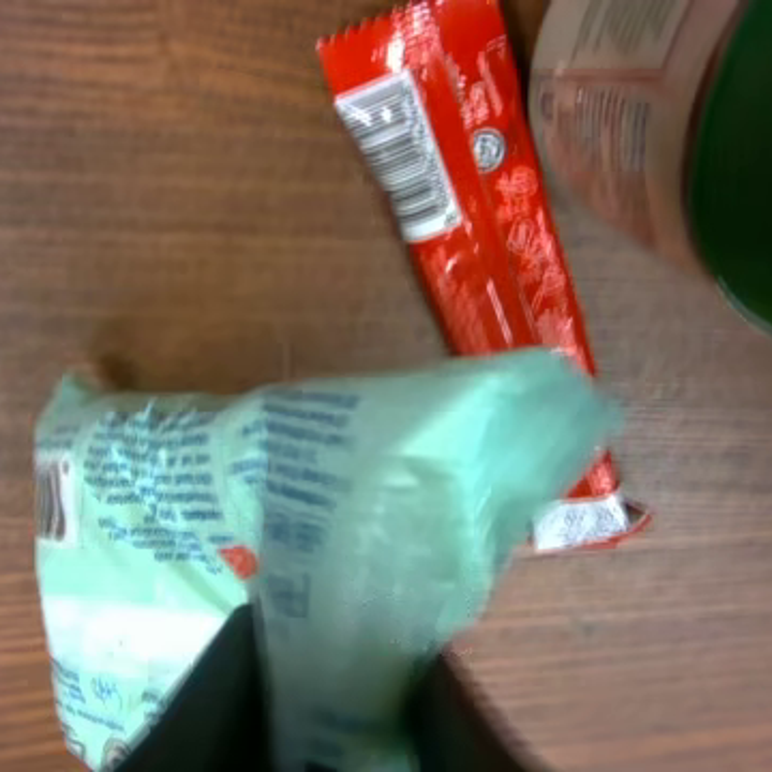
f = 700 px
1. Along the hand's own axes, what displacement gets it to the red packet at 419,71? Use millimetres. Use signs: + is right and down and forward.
[+17, -70, +76]
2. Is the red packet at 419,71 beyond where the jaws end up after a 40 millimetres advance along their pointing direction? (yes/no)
Yes
